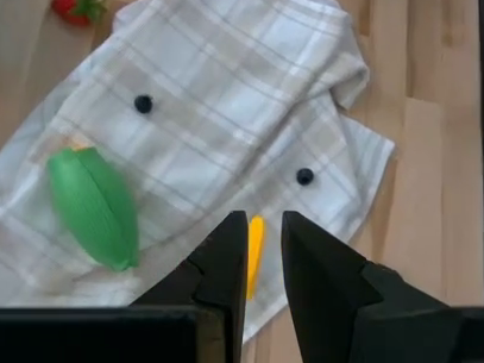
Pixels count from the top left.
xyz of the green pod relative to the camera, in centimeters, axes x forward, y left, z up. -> (24.7, 9.1, -2.6)
